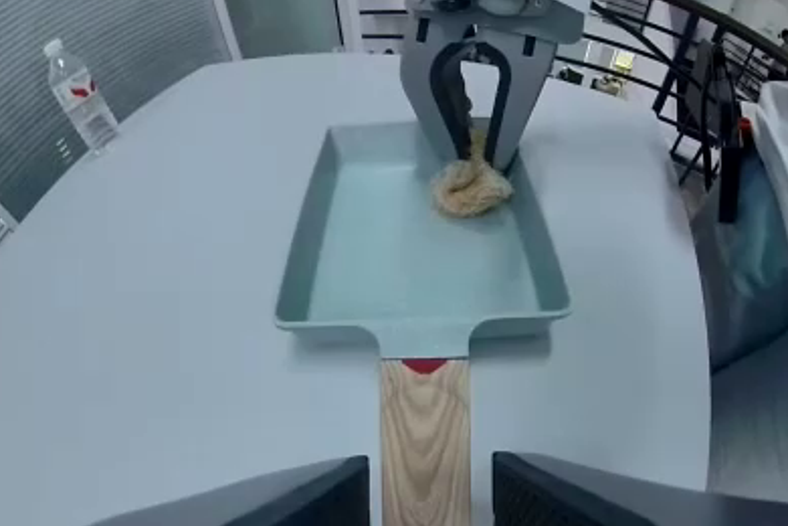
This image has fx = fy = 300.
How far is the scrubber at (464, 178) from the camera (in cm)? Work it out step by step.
Actual size ≈ 4.7 cm
Edges: (432, 195), (492, 165)
Size in the image = sqrt((492 - 432)^2 + (195 - 165)^2) = 67 px
Depth = focal length * actual size / size in the image = 300 * 4.7 / 67 = 21.0 cm
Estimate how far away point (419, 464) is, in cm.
10.3
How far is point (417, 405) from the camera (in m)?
0.114
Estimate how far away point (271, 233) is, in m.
0.222
